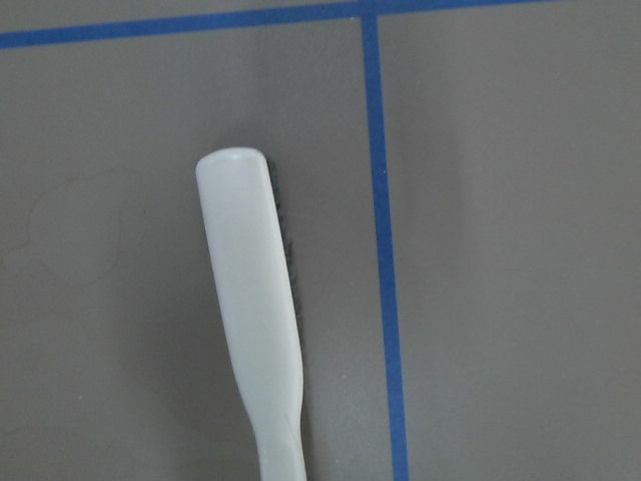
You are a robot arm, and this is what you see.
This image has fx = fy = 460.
**Question:** Please tell me the depth of point [89, 289] as seen from the camera. I need it in cm. Round it. Digits only.
**Answer:** 30

**Question:** Checking: how far is point [160, 359] from my camera right now? I need it in cm. Round it. Digits only.
**Answer:** 30

**Question:** I want to know how far point [518, 391] is from the camera. I need it in cm. Round it. Digits only.
**Answer:** 30

**Question:** How far apart, point to point, are point [518, 391] and point [298, 237]? I need it in cm. Round it. Digits only.
**Answer:** 17

